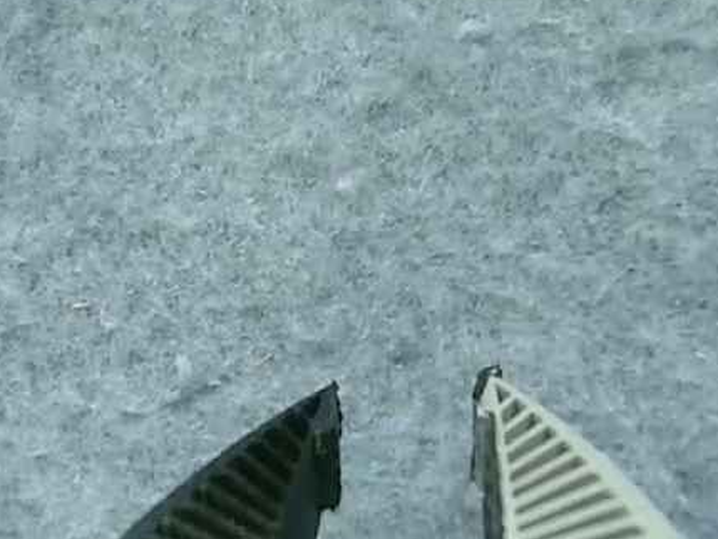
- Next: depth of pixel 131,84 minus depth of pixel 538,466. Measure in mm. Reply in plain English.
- Close to 71mm.
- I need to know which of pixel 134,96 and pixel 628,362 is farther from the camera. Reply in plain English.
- pixel 134,96
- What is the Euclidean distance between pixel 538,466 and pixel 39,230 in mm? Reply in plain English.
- 122mm
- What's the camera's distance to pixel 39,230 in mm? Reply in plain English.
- The camera is 167mm from pixel 39,230.
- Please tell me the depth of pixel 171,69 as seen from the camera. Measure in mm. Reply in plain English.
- The depth is 163mm.
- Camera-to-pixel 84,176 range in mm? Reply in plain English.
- 165mm from the camera.
